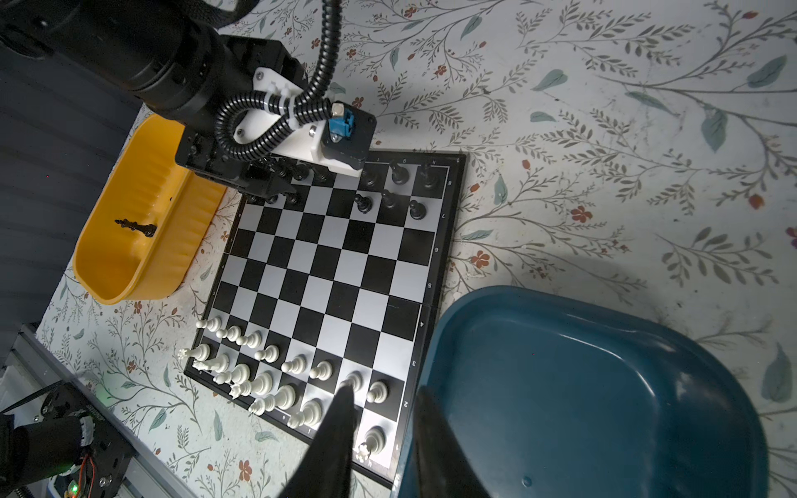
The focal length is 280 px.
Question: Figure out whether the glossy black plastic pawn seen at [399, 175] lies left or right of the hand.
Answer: right

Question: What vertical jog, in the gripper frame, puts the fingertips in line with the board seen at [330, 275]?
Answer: 7 cm down

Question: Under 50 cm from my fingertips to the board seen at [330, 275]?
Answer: yes

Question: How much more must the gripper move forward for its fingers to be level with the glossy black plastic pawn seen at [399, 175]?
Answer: around 21 cm

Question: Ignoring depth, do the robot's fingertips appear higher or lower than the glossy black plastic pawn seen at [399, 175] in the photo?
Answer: lower

